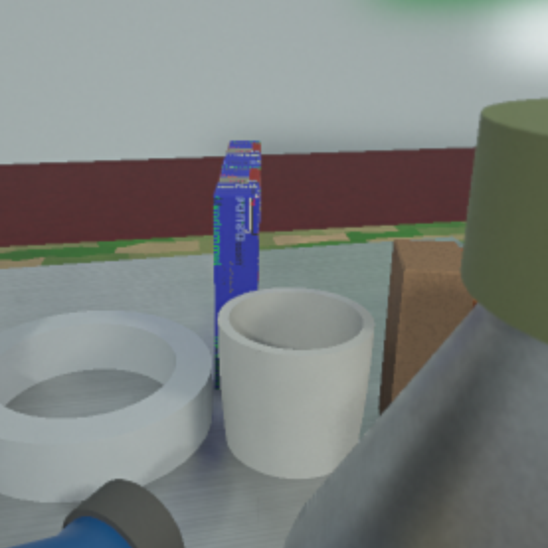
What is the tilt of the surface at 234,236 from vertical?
0°

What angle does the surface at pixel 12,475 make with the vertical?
0°

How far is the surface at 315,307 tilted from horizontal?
89°

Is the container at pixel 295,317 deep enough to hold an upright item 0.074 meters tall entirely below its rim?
no

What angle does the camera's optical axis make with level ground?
22°

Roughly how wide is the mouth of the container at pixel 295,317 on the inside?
0.050 meters

